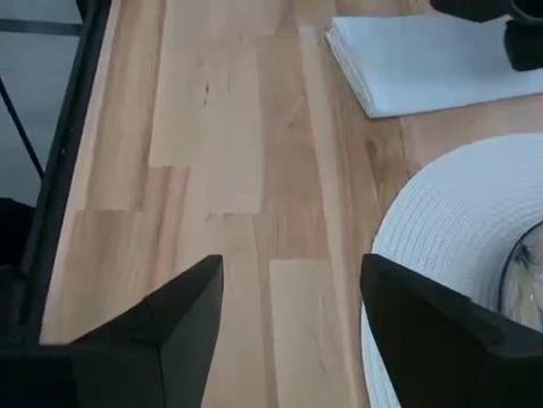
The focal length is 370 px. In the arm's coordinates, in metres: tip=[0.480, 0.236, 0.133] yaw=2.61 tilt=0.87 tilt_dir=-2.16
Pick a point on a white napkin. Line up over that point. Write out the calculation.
White napkin: at (424, 62)
Spot straight below the gripper: (260, 342)
Offset right in the image ~ 0.163 m
Offset up in the image ~ 0.259 m
Image right, in the arm's axes = (cos(yaw), sin(yaw)) = (cos(2.61), sin(2.61)) = (-0.862, 0.507)
Image up, in the arm's axes = (-sin(yaw), cos(yaw)) = (-0.507, -0.862)
Move = offset right * image right + offset up * image up = 0.163 * (-0.862, 0.507) + 0.259 * (-0.507, -0.862) = (-0.272, -0.141) m
Target = tip + move = (0.480, 0.236) + (-0.272, -0.141) = (0.208, 0.095) m
Distance to move = sqrt((-0.272)**2 + (-0.141)**2) = 0.306 m
Lined up before moving (within 0.02 m)? 0.306 >= 0.02, so no
